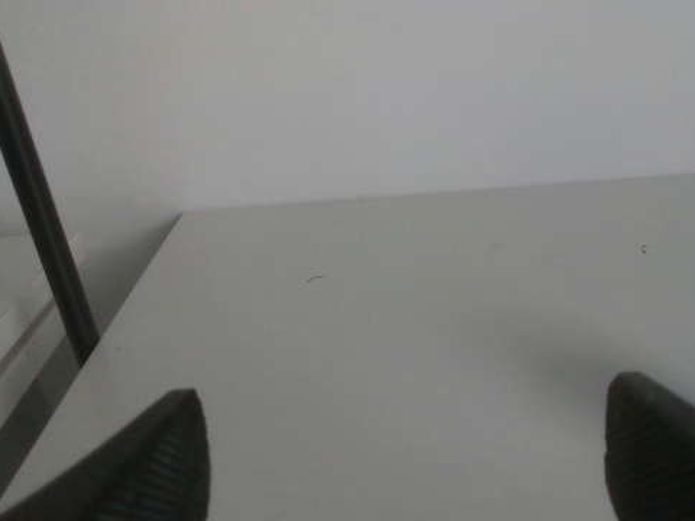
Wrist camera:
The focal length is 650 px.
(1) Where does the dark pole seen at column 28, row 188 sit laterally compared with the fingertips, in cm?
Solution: left 23.4 cm
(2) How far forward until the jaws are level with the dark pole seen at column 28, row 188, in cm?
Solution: 30.8 cm
